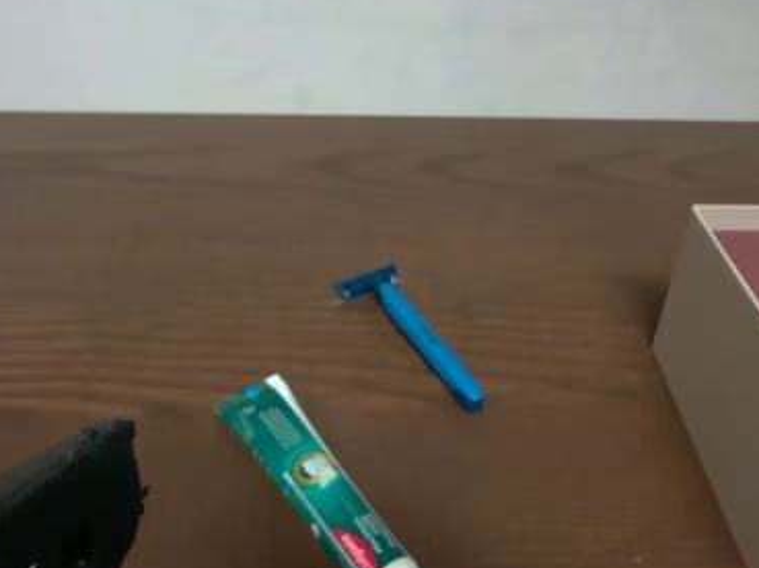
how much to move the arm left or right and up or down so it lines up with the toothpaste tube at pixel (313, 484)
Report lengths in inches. left by 2.0 inches and down by 5.5 inches
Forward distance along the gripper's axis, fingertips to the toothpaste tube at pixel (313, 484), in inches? 4.7 inches
